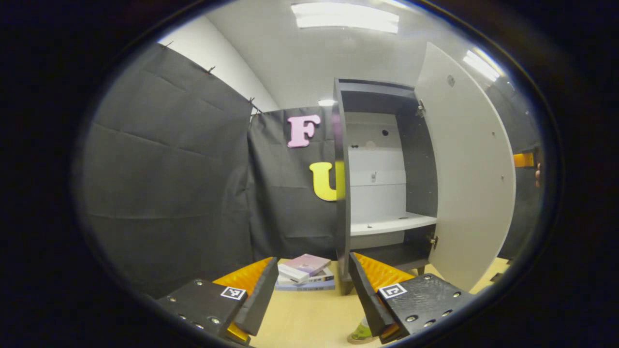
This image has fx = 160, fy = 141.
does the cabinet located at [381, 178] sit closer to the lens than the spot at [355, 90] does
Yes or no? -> No.
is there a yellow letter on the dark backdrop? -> yes, there's a yellow letter u on it.
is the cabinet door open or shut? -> wide open
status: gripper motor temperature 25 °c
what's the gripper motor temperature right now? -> the gripper motor is at 25 °c.
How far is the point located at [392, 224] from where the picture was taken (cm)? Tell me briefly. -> Somewhere near 50.4 centimeters.
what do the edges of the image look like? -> the edges are black, with the scene showing inside a rounded fisheye view.
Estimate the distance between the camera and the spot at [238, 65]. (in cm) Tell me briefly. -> 146.6 centimeters, roughly.
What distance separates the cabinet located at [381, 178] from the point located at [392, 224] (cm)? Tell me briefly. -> Just about 32.1 centimeters.
